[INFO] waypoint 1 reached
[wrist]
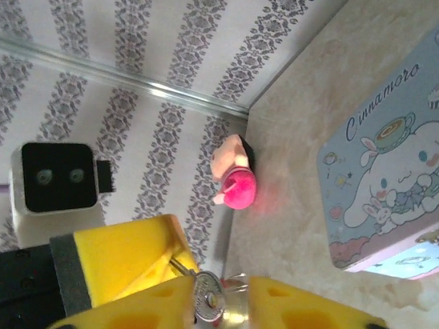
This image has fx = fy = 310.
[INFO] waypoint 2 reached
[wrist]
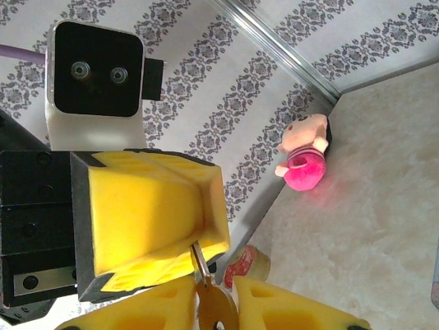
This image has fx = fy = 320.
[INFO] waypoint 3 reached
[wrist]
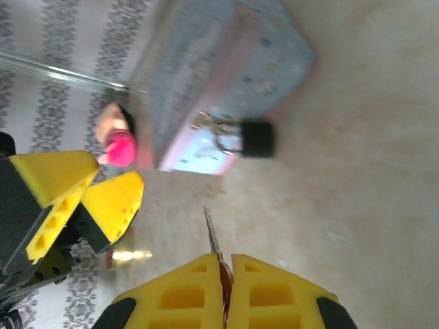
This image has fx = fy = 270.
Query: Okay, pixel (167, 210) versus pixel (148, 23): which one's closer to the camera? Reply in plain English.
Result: Pixel (167, 210) sits closer.
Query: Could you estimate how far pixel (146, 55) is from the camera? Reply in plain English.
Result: Roughly 71.0 cm.
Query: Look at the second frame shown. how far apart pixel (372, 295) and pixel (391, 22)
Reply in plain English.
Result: It's about 48.0 cm.
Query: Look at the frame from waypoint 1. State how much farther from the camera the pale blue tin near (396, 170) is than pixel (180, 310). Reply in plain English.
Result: I'd say 14.9 cm.
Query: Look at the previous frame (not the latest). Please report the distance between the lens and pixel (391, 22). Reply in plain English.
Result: Roughly 58.7 cm from the viewpoint.
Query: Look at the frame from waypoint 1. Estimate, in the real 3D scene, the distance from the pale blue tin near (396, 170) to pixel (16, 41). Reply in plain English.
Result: I get 89.6 cm.
